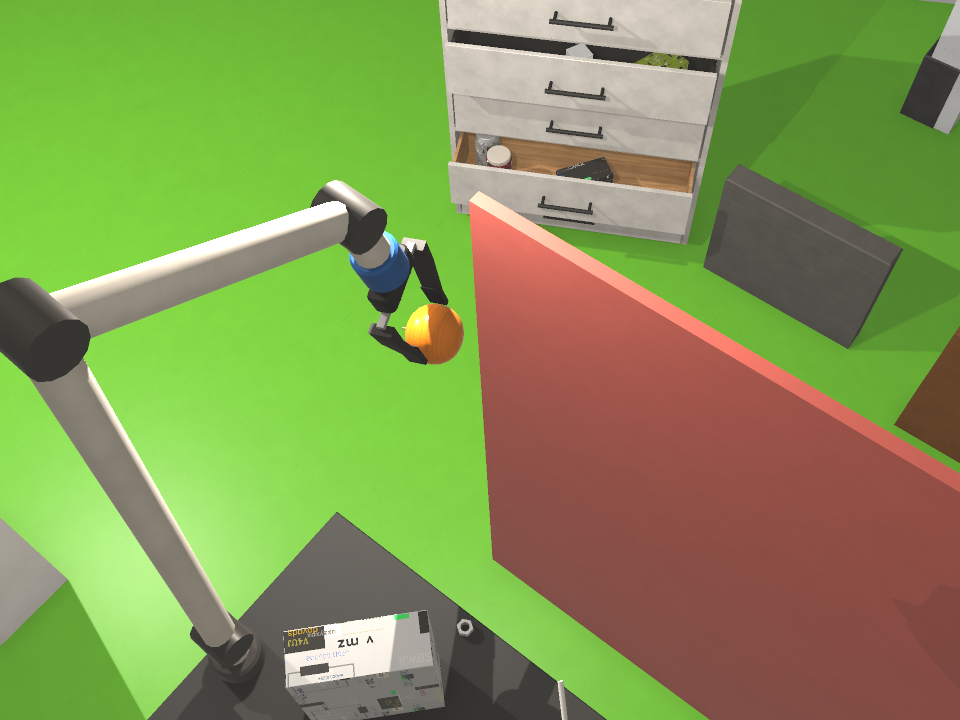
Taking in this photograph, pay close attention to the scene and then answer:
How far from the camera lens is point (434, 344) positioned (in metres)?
1.229

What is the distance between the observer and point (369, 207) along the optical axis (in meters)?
0.994

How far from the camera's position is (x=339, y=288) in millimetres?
2819

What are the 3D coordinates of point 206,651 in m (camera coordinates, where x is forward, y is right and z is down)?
(1.261, -0.336, 0.358)

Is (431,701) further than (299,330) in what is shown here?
No

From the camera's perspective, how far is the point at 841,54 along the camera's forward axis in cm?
322.0

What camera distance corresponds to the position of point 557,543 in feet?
6.632

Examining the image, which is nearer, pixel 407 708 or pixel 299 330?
pixel 407 708

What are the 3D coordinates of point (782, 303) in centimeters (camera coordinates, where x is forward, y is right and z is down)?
(270.0, 79.5, -14.9)

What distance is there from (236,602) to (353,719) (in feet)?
3.747

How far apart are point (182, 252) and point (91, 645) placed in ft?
5.847

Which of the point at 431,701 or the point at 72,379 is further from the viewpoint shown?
the point at 431,701

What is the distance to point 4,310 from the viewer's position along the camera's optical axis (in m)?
0.708

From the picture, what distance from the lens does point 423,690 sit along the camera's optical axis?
1231mm

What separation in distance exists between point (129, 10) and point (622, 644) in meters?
2.621

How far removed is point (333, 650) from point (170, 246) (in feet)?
6.578

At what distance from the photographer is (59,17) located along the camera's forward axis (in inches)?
135.14
